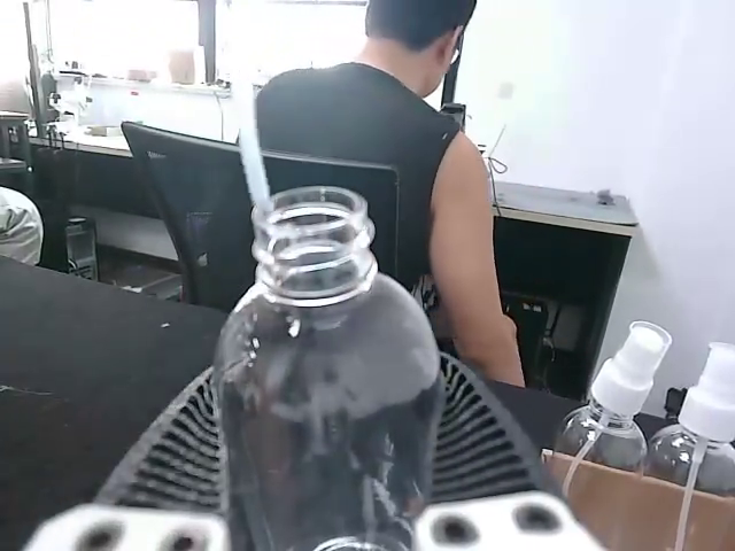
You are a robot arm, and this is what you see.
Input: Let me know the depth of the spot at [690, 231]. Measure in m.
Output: 1.47 meters.
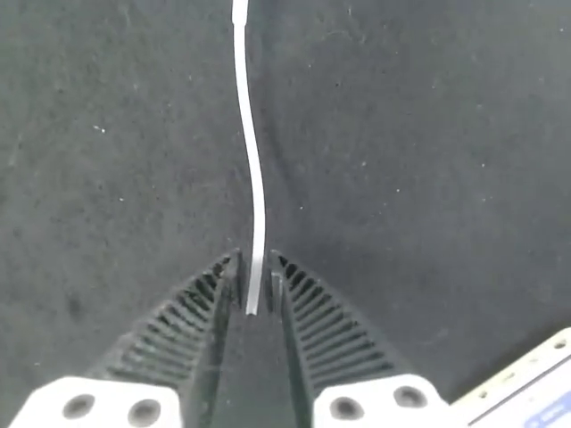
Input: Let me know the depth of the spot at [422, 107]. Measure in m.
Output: 0.15 meters.
